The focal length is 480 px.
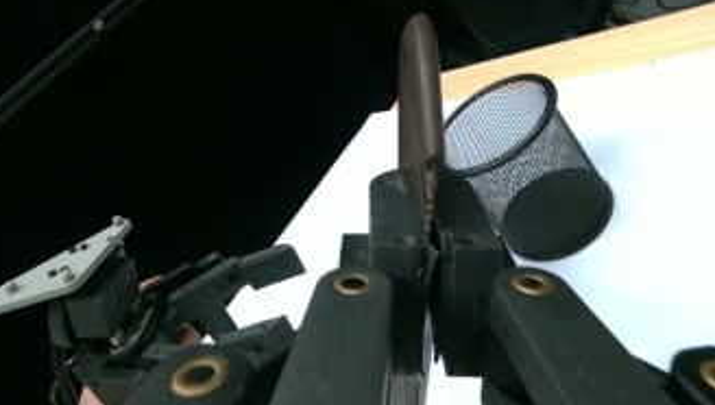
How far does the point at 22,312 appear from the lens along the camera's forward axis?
1052mm

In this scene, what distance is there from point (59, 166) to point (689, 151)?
1166 millimetres

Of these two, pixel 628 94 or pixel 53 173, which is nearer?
pixel 628 94

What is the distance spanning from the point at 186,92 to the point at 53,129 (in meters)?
0.31

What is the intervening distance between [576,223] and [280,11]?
1290mm

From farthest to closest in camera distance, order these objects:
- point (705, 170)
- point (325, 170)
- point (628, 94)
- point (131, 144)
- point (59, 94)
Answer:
1. point (325, 170)
2. point (131, 144)
3. point (59, 94)
4. point (628, 94)
5. point (705, 170)

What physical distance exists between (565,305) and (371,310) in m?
0.03

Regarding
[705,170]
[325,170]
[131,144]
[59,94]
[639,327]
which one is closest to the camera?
[639,327]

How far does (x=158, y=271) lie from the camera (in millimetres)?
1208

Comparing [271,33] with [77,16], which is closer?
[77,16]

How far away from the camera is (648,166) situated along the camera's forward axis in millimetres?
316

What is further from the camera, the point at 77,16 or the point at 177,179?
the point at 177,179

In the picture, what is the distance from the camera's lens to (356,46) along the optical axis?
158.2cm

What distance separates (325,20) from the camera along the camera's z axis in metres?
1.50

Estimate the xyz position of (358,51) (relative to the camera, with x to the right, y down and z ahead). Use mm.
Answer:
(5, -516, 1591)

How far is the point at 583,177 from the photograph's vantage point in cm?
29.6

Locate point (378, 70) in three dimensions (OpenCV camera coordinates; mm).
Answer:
(74, -465, 1648)

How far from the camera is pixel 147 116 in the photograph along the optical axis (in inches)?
46.27

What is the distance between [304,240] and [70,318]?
0.33m

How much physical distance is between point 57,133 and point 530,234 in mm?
1094

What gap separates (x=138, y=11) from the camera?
1147 mm

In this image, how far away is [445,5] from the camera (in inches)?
60.89

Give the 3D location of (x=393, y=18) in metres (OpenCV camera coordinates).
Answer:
(0.115, -0.586, 1.476)
